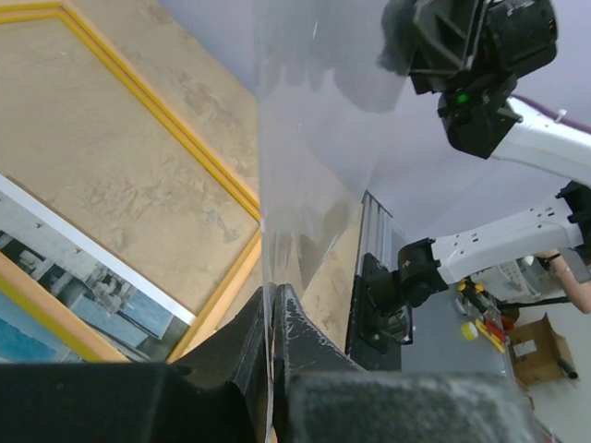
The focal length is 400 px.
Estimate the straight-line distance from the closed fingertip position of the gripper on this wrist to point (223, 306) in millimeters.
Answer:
332

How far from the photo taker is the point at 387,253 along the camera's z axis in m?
0.857

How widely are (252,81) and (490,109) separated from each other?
0.532m

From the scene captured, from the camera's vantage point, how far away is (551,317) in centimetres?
283.4

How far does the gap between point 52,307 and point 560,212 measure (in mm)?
605

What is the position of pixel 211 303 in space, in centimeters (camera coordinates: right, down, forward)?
(-9.9, 9.6, 46.3)

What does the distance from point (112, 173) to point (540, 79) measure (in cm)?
71.7

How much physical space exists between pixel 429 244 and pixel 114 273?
472 millimetres

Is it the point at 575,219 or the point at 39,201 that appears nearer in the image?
the point at 39,201

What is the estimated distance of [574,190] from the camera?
52.8 cm

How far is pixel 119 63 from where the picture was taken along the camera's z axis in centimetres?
56.1

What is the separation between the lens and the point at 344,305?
2.188 feet

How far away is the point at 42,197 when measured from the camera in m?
0.395

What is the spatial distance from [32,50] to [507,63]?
0.529 m

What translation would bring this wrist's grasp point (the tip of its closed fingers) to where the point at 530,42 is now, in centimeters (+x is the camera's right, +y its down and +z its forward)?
(21.9, -18.7, 20.7)

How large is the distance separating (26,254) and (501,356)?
106.5 cm

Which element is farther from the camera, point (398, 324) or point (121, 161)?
point (398, 324)

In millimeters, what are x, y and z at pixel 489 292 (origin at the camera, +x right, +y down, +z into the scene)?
(558, 203, 1130)

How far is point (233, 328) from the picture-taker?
9.7cm

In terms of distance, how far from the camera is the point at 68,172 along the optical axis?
1.409 ft

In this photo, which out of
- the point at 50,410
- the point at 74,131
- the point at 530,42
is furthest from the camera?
the point at 74,131

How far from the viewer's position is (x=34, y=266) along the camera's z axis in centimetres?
35.5

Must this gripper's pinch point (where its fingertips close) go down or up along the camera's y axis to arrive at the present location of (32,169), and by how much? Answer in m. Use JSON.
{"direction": "up", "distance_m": 0.080}

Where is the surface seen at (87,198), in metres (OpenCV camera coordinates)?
(-0.226, -0.024, 0.429)

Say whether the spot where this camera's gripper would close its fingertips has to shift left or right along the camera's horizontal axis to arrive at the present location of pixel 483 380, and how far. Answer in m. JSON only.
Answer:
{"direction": "right", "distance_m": 0.022}

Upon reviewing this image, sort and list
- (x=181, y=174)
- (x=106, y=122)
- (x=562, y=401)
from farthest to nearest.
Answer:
(x=562, y=401)
(x=181, y=174)
(x=106, y=122)

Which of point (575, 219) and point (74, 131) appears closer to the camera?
point (74, 131)
